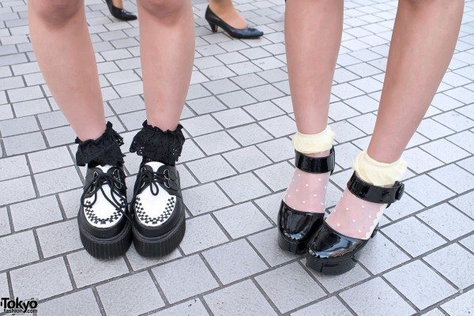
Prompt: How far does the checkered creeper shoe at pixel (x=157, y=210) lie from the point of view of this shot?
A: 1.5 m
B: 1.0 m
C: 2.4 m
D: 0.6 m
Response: A

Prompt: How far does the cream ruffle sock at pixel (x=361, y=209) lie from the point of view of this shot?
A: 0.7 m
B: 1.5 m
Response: B

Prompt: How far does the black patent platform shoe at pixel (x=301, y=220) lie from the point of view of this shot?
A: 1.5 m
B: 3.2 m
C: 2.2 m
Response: A

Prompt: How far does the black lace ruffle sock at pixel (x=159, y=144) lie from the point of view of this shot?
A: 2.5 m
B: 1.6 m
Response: B

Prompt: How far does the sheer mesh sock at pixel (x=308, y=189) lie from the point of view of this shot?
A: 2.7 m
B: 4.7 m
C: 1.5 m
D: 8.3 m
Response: C

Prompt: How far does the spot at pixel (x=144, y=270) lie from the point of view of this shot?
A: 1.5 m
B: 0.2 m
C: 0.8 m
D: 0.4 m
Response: A

